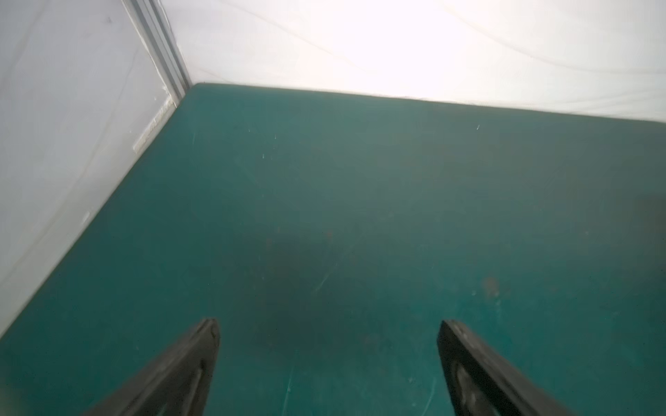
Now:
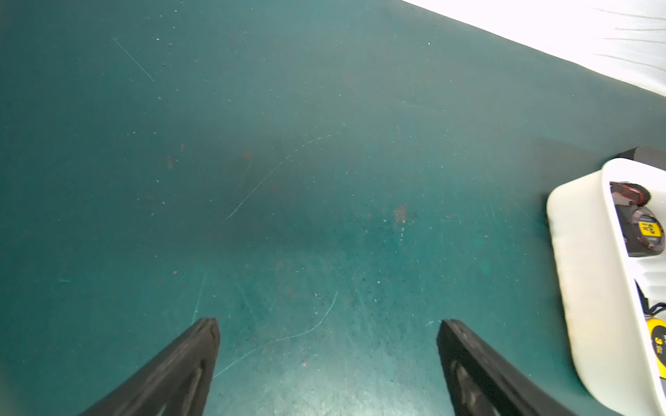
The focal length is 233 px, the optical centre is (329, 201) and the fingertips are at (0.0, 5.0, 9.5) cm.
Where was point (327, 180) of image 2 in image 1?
[403, 252]
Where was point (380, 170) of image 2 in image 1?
[456, 240]
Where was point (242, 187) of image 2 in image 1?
[325, 262]
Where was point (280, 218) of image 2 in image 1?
[363, 290]
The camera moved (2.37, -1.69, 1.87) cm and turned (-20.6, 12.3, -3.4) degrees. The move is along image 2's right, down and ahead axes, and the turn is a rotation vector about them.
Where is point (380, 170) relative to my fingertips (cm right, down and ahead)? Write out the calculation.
In image 1: (456, 240)
Lens distortion: small
With the camera's turn undone = (456, 240) rotated by (20.6, -12.3, 3.4) degrees = (397, 161)
Shift in x = 397 - 380 = 17 px
Pixels from centre = 397 - 329 = 68 px
Depth = (focal length * move right - pixels from centre * move ahead) / shift = (233 * 2.37 - 68 * 1.87) / 17 = (552.21 - 127.16) / 17 = 425.05 / 17 = 25.0 cm
Right of the camera: about 5.4 cm
Down from the camera: about -3.1 cm
From the fingertips = (right, down, depth) - fingertips = (5.4, -3.1, 25.0) - (0.0, 5.0, 9.5) = (5.4, -8.1, 15.5) cm
Between the fingers? no
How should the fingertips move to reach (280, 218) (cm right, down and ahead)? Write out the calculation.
In image 1: (363, 290)
Lens distortion: small
With the camera's turn undone = (363, 290) rotated by (20.6, -12.3, 3.4) degrees = (309, 202)
Shift in x = 309 - 280 = 29 px
Pixels from centre = 309 - 329 = -20 px
Depth = (focal length * move right - pixels from centre * move ahead) / shift = (233 * 2.37 - (-20) * 1.87) / 29 = (552.21 - (-37.4)) / 29 = 589.61 / 29 = 20.3 cm
Right of the camera = (x - centre x) * depth / focal length = (280 - 329) * 20.3 / 233 = -4.3 cm
Down from the camera = (y - centre y) * depth / focal length = (218 - 201) * 20.3 / 233 = 1.5 cm
From the fingertips = (right, down, depth) - fingertips = (-4.3, 1.5, 20.3) - (0.0, 5.0, 9.5) = (-4.3, -3.5, 10.8) cm
Between the fingers? no
